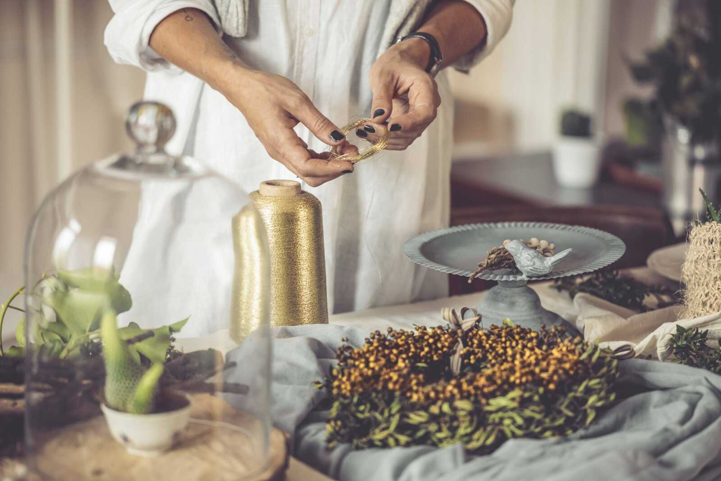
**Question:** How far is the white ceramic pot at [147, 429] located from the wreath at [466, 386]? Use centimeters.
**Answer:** 31 cm

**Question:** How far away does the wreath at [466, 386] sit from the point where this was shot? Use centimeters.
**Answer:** 119 cm

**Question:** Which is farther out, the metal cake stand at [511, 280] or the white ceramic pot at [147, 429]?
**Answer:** the metal cake stand

